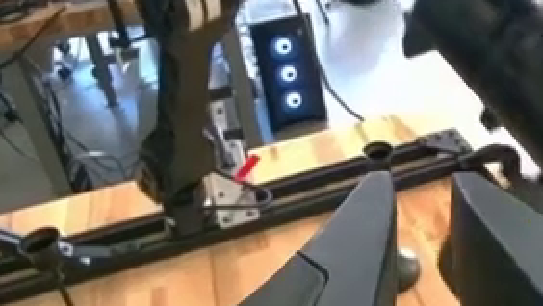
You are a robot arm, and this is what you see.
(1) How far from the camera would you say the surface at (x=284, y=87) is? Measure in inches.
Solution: 98.8in
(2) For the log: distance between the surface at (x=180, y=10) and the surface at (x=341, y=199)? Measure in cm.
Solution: 38.7cm
